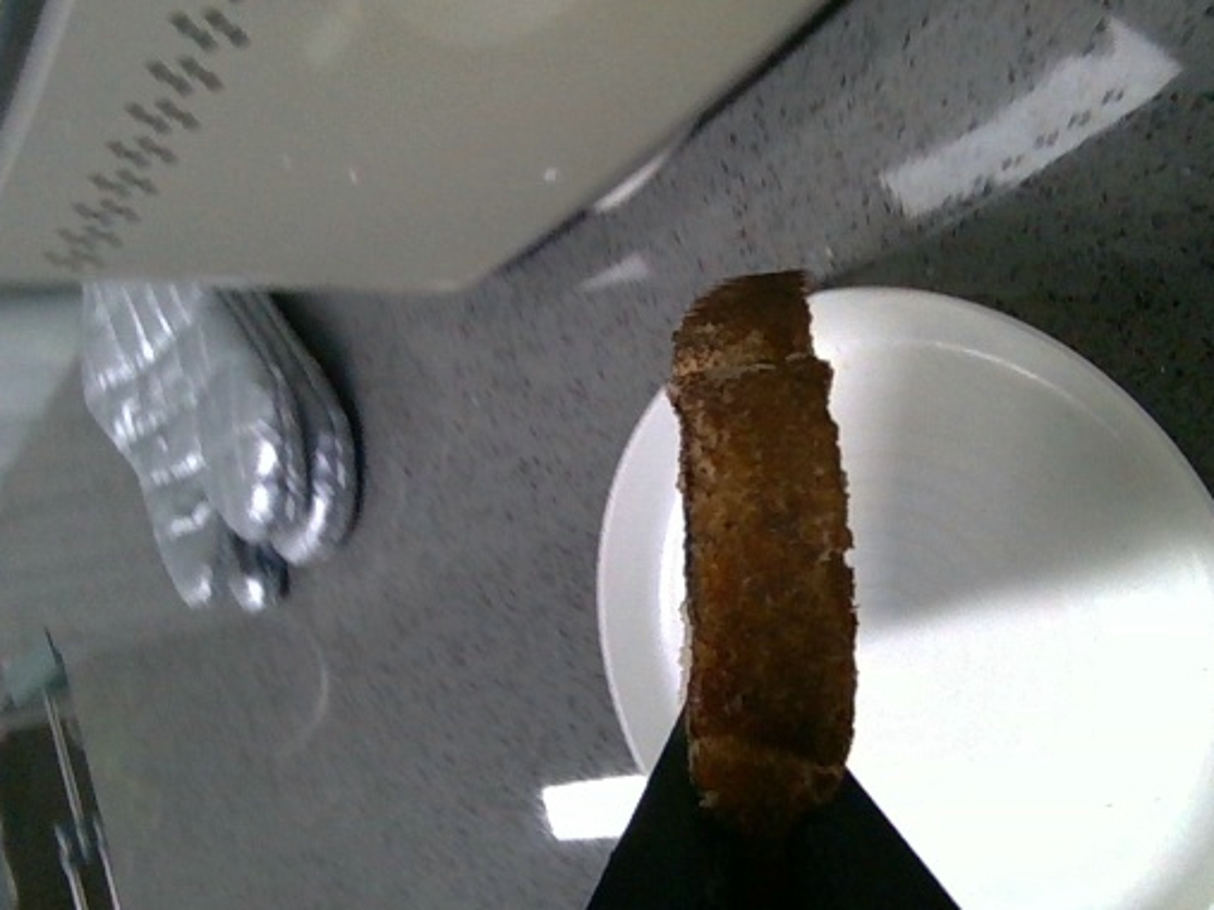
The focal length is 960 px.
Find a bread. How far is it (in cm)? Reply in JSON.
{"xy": [762, 480], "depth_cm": 8.2}
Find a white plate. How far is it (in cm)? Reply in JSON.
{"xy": [1066, 719], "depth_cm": 22.3}
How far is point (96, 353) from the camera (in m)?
0.558
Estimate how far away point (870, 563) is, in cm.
25.7
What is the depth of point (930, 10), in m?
0.227
